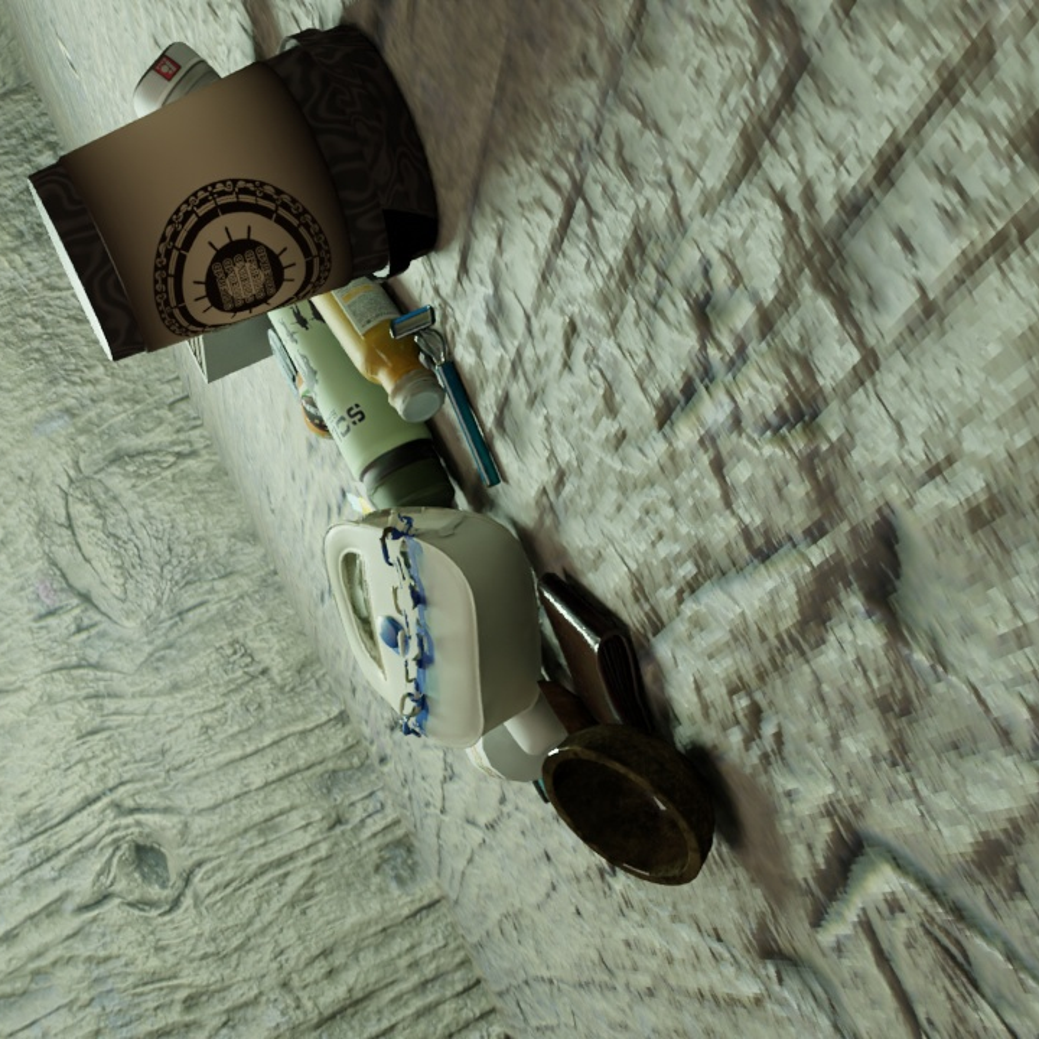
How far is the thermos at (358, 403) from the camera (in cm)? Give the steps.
Edge pixels: (280, 310), (432, 507)
Physical span across the line of sight: about 21.5 cm
Span in the image = sqrt((432 - 280)^2 + (507 - 310)^2) = 249 px
Focal length: about 1320 px
Distance = focal length * physical span / span in the image = 1320 * 21.5 / 249 = 114.0 cm
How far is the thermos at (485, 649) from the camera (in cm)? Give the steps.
Edge pixels: (482, 516), (525, 753)
Physical span across the line of sight: about 20.6 cm
Span in the image = sqrt((525 - 482)^2 + (753 - 516)^2) = 241 px
Distance = focal length * physical span / span in the image = 1320 * 20.6 / 241 = 112.8 cm
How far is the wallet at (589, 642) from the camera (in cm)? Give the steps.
Edge pixels: (543, 573), (653, 730)
Physical span across the line of sight: about 13.5 cm
Span in the image = sqrt((653 - 543)^2 + (730 - 573)^2) = 192 px
Distance = focal length * physical span / span in the image = 1320 * 13.5 / 192 = 92.8 cm
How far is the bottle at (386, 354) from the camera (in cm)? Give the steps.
Edge pixels: (342, 287), (428, 420)
Physical span across the line of sight: about 12.6 cm
Span in the image = sqrt((428 - 342)^2 + (420 - 287)^2) = 158 px
Distance = focal length * physical span / span in the image = 1320 * 12.6 / 158 = 105.3 cm
